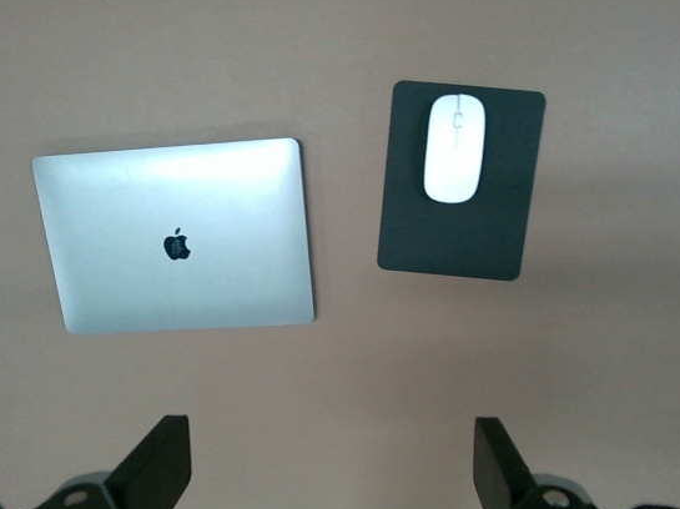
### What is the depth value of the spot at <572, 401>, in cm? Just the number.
57.4

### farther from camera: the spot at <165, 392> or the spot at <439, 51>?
spot at <165, 392>

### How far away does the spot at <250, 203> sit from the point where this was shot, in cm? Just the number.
54.7

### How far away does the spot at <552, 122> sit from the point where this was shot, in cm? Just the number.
51.2

